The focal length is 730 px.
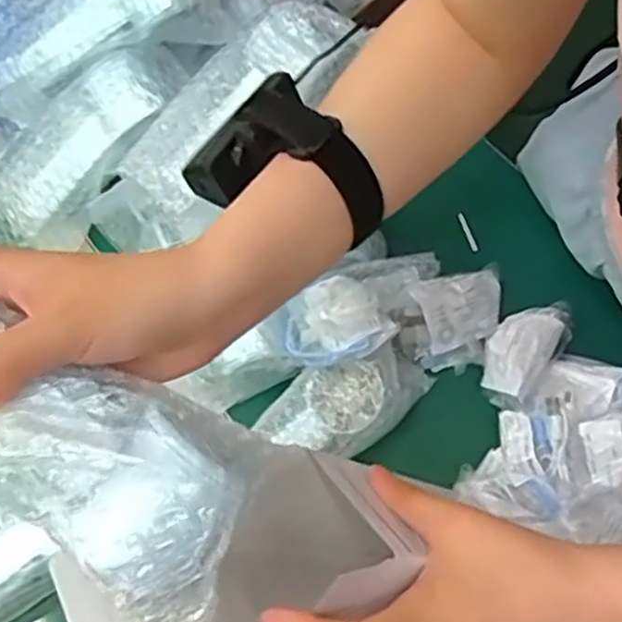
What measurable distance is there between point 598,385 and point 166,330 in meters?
0.317

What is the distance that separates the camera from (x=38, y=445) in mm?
260

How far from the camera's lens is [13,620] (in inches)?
20.36

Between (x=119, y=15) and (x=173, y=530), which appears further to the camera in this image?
(x=119, y=15)

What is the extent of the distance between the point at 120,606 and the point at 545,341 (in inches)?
13.45

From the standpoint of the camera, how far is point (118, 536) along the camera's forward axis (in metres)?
0.263

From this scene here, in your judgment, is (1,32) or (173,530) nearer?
(173,530)

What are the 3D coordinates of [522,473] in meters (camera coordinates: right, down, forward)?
(0.138, 0.106, 0.472)

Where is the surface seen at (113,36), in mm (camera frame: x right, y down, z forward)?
(-138, -192, 520)

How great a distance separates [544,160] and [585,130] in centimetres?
4.0

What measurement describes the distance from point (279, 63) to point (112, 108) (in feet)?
0.420

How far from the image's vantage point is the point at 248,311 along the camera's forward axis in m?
0.303

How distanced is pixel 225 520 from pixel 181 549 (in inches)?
0.70

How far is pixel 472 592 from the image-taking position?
11.22 inches

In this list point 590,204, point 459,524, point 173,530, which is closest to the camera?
point 173,530

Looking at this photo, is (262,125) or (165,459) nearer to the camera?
(165,459)

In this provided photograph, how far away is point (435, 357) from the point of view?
525 mm

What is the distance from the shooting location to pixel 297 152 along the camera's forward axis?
0.321 m

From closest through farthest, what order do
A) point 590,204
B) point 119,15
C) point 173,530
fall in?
point 173,530, point 590,204, point 119,15

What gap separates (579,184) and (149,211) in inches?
12.44

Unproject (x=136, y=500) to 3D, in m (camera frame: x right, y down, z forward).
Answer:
(-0.062, 0.067, 0.263)

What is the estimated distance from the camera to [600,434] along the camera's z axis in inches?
17.33

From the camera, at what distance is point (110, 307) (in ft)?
0.901
